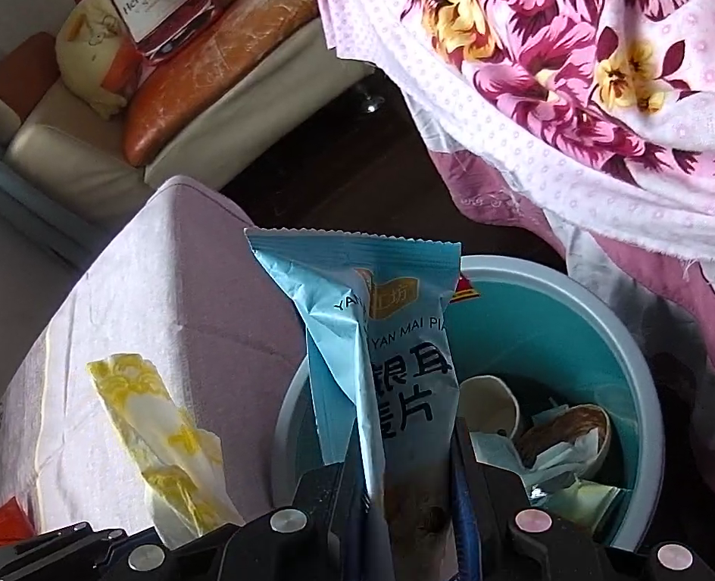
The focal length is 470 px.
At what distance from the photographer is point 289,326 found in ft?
1.500

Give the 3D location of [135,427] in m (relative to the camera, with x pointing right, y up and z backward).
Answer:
(-0.093, -0.054, -0.170)

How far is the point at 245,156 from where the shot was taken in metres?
1.143

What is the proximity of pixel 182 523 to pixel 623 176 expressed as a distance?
0.232 meters

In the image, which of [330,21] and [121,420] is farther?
[330,21]

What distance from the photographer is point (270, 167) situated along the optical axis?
1371mm

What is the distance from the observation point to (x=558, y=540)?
67mm

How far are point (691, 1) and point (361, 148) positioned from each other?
1.124 metres

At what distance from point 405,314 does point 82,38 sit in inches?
61.05

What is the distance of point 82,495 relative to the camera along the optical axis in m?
0.310

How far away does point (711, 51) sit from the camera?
0.126 m

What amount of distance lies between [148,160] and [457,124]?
3.134 ft

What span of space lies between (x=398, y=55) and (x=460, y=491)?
0.407 m

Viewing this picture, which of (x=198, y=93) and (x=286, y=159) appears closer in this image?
(x=198, y=93)

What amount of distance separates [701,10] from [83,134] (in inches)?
49.46

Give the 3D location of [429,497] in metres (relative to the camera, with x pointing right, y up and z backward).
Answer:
(0.016, -0.049, -0.101)

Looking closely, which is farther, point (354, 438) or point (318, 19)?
point (318, 19)

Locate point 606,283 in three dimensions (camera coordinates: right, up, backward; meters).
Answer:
(0.178, 0.007, -0.301)

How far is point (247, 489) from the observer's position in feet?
0.854

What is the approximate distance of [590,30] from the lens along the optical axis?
0.560 ft

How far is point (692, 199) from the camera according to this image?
0.465 ft

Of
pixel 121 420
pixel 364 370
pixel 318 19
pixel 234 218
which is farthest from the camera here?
pixel 318 19

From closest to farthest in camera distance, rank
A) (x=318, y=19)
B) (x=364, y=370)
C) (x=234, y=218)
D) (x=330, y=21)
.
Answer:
(x=364, y=370) < (x=234, y=218) < (x=330, y=21) < (x=318, y=19)
